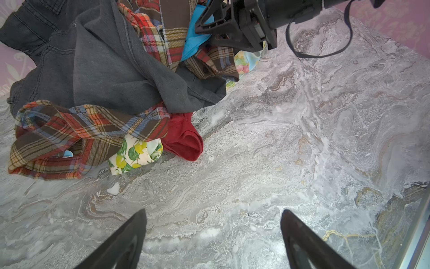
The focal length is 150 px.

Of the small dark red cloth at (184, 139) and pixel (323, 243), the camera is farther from the small dark red cloth at (184, 139).
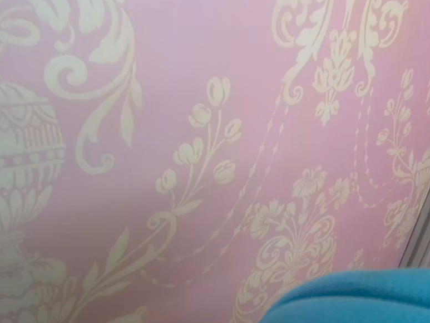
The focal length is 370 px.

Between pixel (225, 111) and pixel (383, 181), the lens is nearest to pixel (225, 111).
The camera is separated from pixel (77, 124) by 27.4 cm.
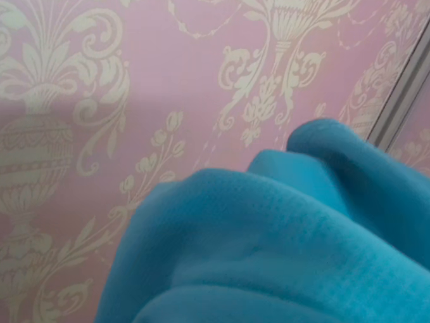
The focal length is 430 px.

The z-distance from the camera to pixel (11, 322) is 46.1 cm.
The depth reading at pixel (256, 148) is 57.9 cm.
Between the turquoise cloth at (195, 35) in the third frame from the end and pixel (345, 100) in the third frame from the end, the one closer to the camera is the turquoise cloth at (195, 35) in the third frame from the end.
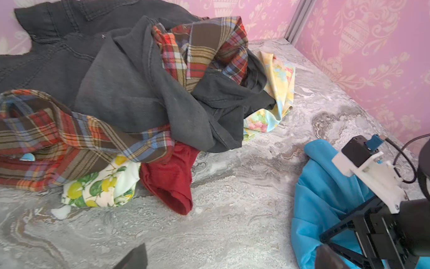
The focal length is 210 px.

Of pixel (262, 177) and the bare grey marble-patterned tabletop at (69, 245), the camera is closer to the bare grey marble-patterned tabletop at (69, 245).
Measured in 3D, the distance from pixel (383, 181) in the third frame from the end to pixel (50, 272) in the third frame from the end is 40.9 cm.
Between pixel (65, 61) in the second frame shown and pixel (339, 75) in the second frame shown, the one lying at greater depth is pixel (339, 75) in the second frame shown.
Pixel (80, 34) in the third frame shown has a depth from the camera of 33.4 cm.
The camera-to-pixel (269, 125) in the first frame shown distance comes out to 31.2 cm.
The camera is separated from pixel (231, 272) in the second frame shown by 42.2 cm.
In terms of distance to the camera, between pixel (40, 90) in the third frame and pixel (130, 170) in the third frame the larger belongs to pixel (130, 170) in the third frame.
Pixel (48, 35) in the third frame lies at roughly 31.8 cm from the camera.
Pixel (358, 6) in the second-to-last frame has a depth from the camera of 55.3 cm.
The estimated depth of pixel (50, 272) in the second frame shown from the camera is 31.6 cm.
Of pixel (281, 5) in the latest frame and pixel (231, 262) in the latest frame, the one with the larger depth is pixel (281, 5) in the latest frame.
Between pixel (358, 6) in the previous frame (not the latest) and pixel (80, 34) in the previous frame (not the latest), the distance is 37.6 cm.
